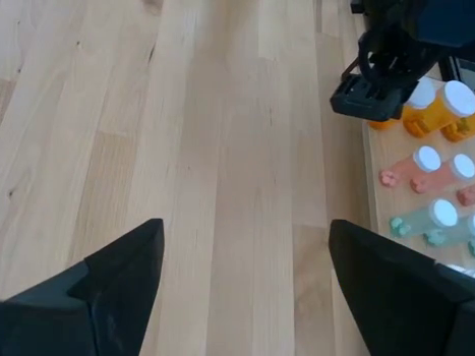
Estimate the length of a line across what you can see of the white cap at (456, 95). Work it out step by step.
Actual size: about 4.3 cm
Endpoints: (445, 84), (473, 112)
Size in the image = sqrt((473 - 445)^2 + (112 - 84)^2) = 40 px
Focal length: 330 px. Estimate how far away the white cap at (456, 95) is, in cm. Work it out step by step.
Depth = focal length * actual size / size in the image = 330 * 4.3 / 40 = 35.5 cm
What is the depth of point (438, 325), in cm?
6.3
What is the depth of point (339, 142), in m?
0.451
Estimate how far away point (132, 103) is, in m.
0.391
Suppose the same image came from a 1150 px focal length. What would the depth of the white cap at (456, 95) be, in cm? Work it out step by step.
Depth = focal length * actual size / size in the image = 1150 * 4.3 / 40 = 123.6 cm
